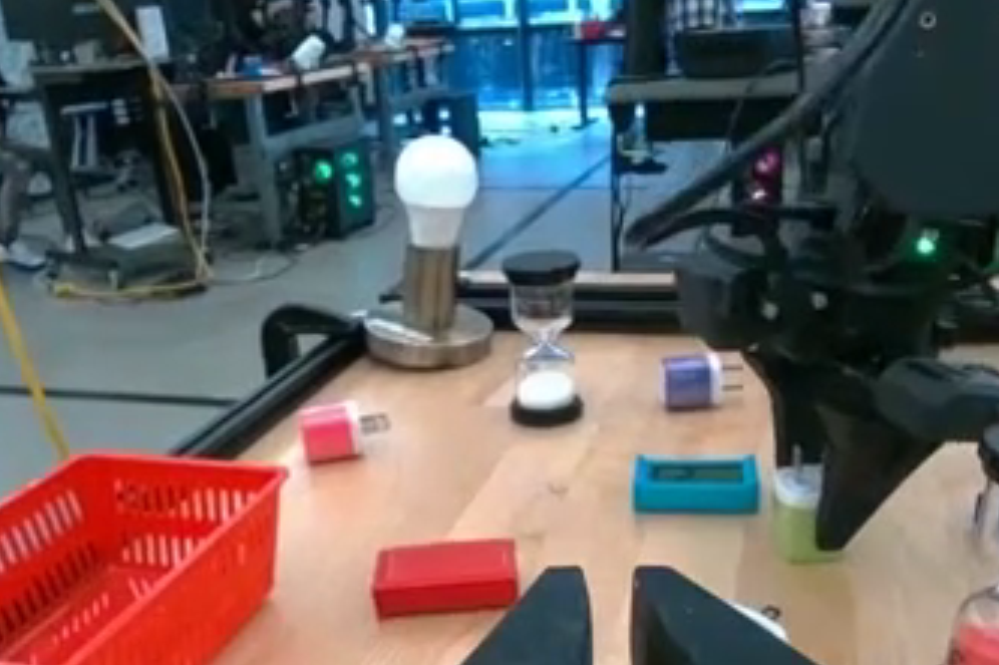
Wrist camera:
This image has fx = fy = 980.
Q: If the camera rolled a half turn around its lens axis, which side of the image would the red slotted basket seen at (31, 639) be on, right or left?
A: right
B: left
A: A: right
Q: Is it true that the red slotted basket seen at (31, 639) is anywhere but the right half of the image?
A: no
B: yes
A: B: yes
